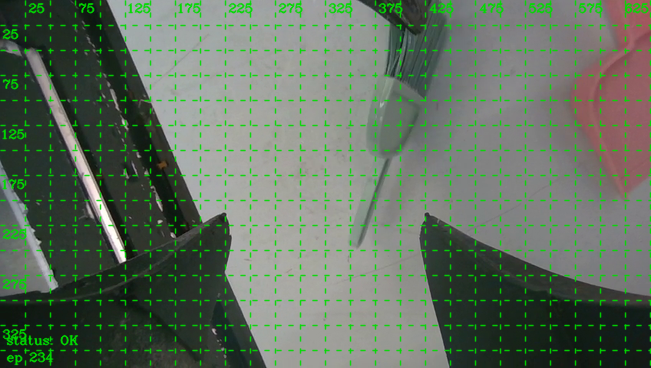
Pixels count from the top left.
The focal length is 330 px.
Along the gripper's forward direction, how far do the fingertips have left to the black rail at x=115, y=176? Roughly 4.6 in ahead of the tips.
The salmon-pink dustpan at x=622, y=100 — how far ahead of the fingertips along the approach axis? I'd say 6.7 in.
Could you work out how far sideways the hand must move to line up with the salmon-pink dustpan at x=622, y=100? 10.8 in to the right, roughly.
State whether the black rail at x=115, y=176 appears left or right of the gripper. Left for the black rail at x=115, y=176.
